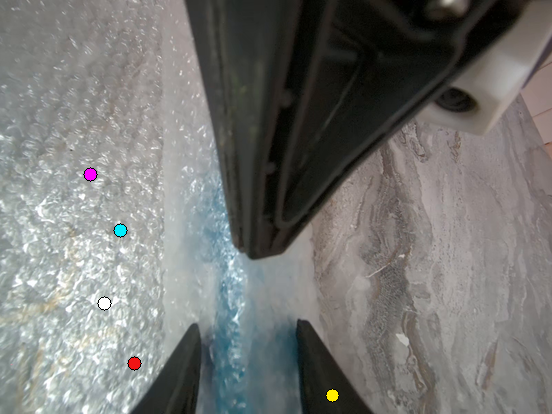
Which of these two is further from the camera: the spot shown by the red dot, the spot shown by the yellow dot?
spot shown by the red dot

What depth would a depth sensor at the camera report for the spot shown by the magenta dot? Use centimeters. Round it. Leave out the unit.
13

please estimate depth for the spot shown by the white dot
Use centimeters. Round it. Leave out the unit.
12

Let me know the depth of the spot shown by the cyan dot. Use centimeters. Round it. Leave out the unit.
13

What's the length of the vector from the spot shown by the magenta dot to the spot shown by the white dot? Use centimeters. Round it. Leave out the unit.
7

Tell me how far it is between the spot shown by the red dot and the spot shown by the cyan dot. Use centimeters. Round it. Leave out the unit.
7

